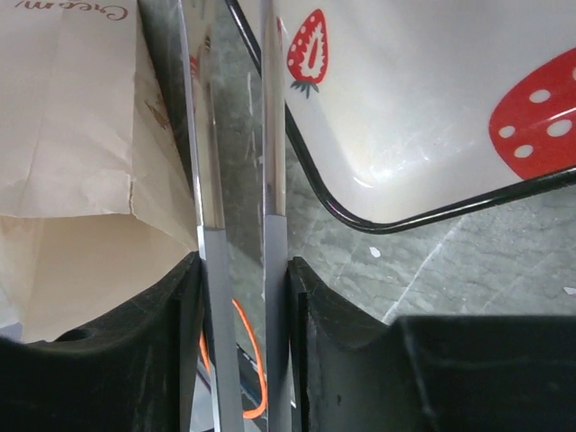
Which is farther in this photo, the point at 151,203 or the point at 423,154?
the point at 151,203

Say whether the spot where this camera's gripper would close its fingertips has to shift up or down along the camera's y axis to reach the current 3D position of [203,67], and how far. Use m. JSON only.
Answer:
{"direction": "up", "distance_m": 0.074}

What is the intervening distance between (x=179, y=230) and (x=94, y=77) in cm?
12.5

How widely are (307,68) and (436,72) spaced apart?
7.8cm

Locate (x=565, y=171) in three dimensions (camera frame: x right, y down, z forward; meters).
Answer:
(0.092, -0.015, 0.135)

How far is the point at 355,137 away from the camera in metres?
0.215

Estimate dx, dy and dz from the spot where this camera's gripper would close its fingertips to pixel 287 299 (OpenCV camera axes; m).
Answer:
(0.015, 0.009, -0.023)

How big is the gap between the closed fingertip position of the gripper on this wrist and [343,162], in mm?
101

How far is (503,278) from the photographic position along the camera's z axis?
183 mm

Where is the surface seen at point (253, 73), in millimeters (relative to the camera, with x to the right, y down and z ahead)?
(-25, -99, 269)

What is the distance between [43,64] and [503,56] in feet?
0.909

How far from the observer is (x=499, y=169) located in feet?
0.519

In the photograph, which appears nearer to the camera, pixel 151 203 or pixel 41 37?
pixel 151 203

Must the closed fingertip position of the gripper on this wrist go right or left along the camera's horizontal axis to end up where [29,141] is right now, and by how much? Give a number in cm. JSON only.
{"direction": "left", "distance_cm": 14.1}

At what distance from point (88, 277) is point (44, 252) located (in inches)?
1.74

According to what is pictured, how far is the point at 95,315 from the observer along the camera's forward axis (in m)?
0.334

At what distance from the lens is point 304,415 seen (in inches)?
3.60

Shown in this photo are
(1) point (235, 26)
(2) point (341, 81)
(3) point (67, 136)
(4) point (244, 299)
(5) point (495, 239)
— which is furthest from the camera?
(4) point (244, 299)

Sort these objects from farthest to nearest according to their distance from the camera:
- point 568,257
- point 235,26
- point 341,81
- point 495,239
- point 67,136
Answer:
1. point 235,26
2. point 67,136
3. point 341,81
4. point 495,239
5. point 568,257

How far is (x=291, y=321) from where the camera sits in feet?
0.404

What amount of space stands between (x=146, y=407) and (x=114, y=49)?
291 mm

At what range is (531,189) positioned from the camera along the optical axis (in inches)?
5.67

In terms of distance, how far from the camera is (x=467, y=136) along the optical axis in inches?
6.66

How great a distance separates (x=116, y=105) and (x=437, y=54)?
19.9 cm

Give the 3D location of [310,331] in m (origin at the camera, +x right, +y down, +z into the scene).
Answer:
(0.005, 0.024, 0.081)

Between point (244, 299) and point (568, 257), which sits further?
point (244, 299)

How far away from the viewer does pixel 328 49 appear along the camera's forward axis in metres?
0.208
